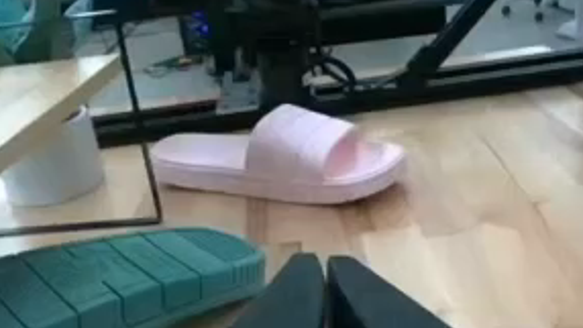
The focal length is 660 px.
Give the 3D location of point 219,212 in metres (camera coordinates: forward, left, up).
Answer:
(0.613, 0.068, -0.046)

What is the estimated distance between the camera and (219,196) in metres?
0.646

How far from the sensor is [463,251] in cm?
50.6

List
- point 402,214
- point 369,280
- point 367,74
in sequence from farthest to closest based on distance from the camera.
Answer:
point 367,74 > point 402,214 > point 369,280

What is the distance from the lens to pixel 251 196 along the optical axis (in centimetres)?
63.6

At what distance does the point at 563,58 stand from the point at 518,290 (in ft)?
1.582

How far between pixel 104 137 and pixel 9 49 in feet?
0.756

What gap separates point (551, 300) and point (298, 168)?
0.782ft

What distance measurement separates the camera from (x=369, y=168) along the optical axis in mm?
589

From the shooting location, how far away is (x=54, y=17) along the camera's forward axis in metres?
0.613

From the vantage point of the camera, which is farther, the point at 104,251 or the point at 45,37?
the point at 45,37

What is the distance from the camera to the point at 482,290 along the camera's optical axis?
0.461 meters

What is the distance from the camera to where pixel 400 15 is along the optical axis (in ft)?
3.652

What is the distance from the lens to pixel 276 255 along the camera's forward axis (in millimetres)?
532

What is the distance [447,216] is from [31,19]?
16.33 inches

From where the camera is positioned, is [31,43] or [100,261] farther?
[31,43]

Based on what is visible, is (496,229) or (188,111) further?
(188,111)

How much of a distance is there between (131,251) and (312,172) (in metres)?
0.204

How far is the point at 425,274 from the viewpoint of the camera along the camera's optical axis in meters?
0.486

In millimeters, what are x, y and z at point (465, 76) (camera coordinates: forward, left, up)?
(830, -215, 109)

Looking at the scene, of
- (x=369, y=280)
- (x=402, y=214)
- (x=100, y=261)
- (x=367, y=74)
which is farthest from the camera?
(x=367, y=74)

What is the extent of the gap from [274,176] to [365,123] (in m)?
0.202

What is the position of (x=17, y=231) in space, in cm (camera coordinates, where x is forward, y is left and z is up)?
(64.1, 27.2, -6.7)
